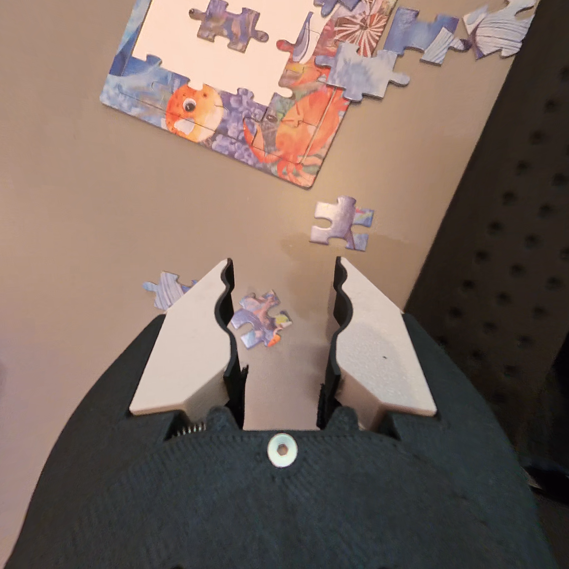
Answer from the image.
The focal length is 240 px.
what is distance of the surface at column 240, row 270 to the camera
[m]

0.209 m

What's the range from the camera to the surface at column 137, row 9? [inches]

8.5 in

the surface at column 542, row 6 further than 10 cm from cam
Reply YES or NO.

YES

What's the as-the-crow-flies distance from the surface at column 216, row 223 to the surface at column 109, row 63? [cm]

18.3 cm

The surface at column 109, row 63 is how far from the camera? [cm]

22.1 cm

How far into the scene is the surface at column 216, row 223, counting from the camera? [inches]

8.3 in

